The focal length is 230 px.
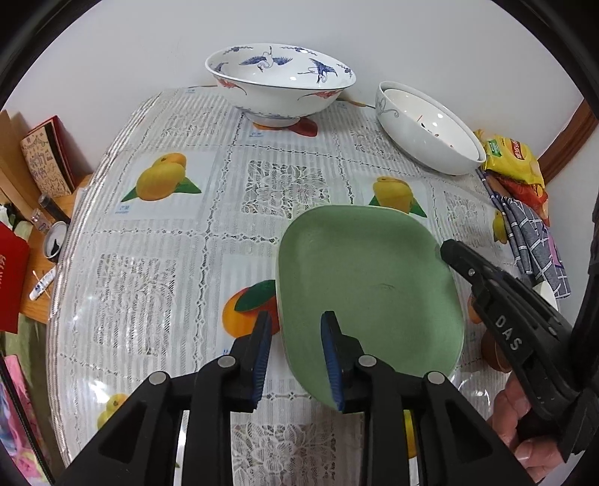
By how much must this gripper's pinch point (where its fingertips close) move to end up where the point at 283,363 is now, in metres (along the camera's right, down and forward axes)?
(-0.009, 0.040, 0.024)

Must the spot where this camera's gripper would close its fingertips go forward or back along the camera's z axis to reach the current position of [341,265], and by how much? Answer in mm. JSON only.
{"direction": "forward", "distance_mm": 39}

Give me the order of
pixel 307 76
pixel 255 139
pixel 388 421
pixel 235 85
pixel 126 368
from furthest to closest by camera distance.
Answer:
pixel 307 76 > pixel 255 139 > pixel 235 85 > pixel 126 368 > pixel 388 421

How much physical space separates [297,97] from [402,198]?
15.5cm

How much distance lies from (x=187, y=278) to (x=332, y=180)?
0.556 ft

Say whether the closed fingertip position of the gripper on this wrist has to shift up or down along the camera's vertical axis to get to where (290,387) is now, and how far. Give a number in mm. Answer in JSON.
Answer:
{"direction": "down", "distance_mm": 56}

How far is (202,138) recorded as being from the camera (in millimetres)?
226

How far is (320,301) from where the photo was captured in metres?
0.158

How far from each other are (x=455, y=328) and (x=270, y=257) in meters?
0.160

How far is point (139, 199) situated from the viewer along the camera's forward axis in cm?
18.2

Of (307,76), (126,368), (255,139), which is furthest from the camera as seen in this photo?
(307,76)

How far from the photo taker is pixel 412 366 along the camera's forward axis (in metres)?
0.145

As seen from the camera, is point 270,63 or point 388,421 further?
point 270,63

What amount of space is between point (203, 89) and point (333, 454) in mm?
481

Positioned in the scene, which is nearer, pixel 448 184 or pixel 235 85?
pixel 235 85

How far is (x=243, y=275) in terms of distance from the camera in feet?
0.572

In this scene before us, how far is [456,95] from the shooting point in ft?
0.921

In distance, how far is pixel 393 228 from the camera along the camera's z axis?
17.4 centimetres

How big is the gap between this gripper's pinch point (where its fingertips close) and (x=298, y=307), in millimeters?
18

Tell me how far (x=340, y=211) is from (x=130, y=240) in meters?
0.180

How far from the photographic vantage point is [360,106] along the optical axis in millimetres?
321

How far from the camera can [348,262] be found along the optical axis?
171 millimetres

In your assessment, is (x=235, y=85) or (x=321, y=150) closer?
(x=235, y=85)

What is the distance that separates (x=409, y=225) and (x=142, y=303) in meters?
0.223

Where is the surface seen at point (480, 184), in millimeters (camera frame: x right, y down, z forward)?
(346, -143, 314)

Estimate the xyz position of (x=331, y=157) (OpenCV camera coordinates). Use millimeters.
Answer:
(40, -117, 244)

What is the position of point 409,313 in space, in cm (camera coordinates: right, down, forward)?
(9.0, 4.3, 16.5)
